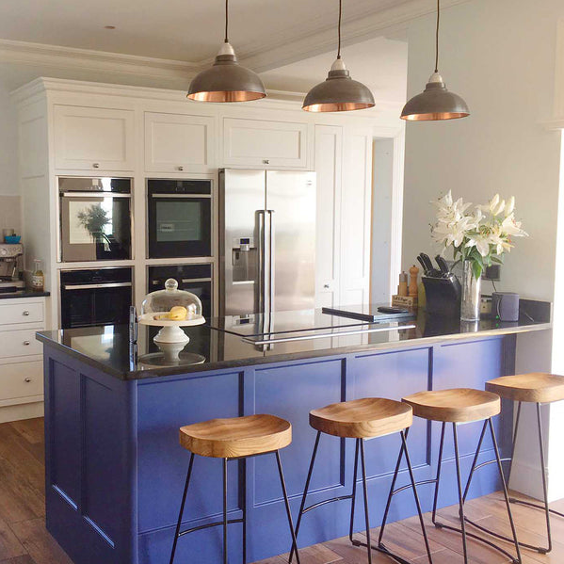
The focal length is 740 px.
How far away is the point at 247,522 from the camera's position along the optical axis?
10.0 ft

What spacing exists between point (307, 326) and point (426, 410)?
0.76m

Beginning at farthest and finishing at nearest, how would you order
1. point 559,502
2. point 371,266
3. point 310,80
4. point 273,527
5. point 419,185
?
1. point 371,266
2. point 310,80
3. point 419,185
4. point 559,502
5. point 273,527

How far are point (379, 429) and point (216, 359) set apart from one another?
2.20ft

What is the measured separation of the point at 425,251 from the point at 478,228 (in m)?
0.71

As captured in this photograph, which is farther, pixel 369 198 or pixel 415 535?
pixel 369 198

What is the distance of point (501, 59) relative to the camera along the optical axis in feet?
12.9

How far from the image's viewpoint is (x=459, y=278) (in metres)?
4.28

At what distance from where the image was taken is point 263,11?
467 cm

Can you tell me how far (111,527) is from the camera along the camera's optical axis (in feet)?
9.27

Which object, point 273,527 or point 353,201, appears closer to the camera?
point 273,527

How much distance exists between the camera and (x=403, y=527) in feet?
11.3

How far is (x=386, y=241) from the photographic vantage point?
24.2 feet

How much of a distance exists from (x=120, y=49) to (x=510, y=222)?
3341 mm

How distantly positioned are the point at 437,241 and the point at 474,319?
447 millimetres

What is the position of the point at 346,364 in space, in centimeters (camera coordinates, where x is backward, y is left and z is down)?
(-327, -28, 37)

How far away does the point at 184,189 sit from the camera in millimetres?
5483

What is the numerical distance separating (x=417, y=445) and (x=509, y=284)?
3.50ft

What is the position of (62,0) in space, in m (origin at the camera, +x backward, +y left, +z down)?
(-4.38, 1.31, -1.68)

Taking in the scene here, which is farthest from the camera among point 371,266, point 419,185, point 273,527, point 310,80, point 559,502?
point 371,266

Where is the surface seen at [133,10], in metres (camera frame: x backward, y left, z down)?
(-4.58, 0.93, -1.69)

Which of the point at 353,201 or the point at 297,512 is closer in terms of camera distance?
the point at 297,512

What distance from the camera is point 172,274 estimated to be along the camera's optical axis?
5.51 m
